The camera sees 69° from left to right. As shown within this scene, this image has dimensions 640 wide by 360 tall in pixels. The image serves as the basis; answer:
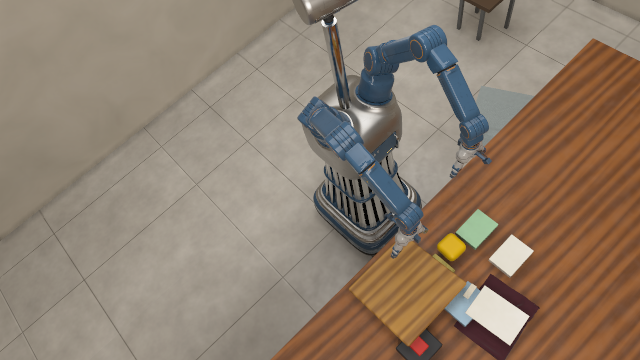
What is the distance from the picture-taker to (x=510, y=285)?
5.755ft

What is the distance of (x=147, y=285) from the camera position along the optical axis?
9.260ft

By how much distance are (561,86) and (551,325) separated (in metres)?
1.080

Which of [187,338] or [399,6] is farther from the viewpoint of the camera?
[399,6]

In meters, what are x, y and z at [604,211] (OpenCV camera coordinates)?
(1.112, 0.123, 1.824)

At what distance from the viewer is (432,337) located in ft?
5.503

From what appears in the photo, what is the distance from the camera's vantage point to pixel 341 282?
263.2 centimetres

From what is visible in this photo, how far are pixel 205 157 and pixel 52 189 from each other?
1.070 metres

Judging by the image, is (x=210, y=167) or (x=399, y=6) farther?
(x=399, y=6)

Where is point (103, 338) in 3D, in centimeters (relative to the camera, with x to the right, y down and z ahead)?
(-125.8, 92.1, 271.3)

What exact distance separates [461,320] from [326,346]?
50.8 cm

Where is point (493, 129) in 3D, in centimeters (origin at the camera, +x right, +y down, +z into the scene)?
(108.4, -31.5, 291.6)

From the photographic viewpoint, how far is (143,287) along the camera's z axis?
2821 millimetres

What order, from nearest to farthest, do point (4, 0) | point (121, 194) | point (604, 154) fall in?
point (604, 154)
point (4, 0)
point (121, 194)

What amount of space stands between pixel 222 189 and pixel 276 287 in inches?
30.38

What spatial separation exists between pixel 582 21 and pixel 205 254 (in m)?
2.956

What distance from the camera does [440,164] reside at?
9.423ft

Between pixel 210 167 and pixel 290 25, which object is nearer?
pixel 210 167

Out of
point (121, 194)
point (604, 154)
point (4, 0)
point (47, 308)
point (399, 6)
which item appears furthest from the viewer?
point (399, 6)

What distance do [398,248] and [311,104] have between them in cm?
60.5

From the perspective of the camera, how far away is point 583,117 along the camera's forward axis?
6.652 feet

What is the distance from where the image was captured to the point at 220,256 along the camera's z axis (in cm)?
283.1

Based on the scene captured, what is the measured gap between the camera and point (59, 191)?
3245mm
